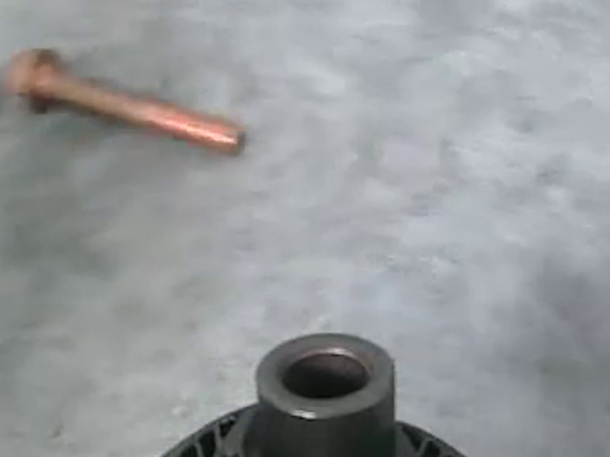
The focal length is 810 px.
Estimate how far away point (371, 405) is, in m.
0.112
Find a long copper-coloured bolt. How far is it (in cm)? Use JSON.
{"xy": [38, 74], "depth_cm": 25.3}
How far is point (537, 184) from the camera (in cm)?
24.1
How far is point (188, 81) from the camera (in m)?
0.263
